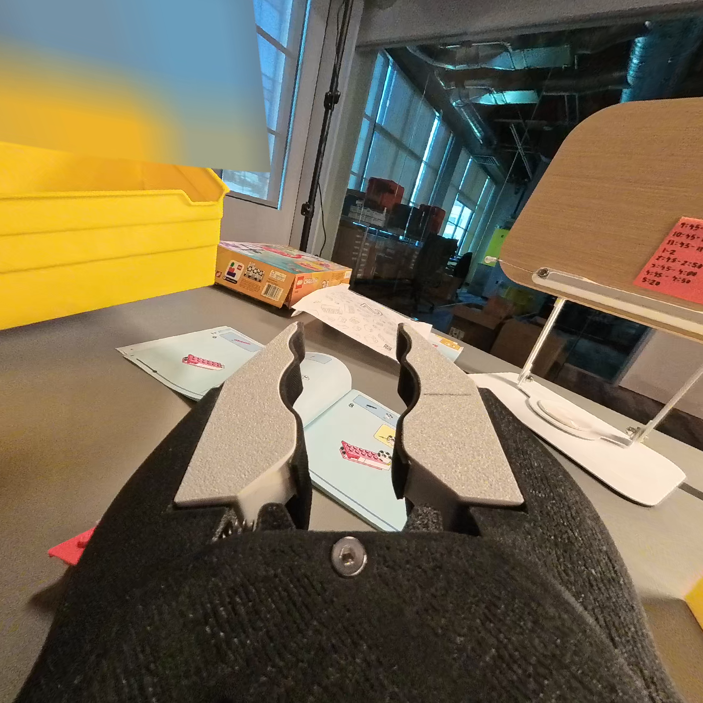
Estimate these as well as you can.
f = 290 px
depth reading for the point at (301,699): 3.7 centimetres
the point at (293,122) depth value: 312.3 centimetres
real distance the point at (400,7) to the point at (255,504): 402.7 centimetres
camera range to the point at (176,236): 24.0 centimetres
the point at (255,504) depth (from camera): 6.5 centimetres
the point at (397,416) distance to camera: 29.5 centimetres
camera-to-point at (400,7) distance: 261.3 centimetres
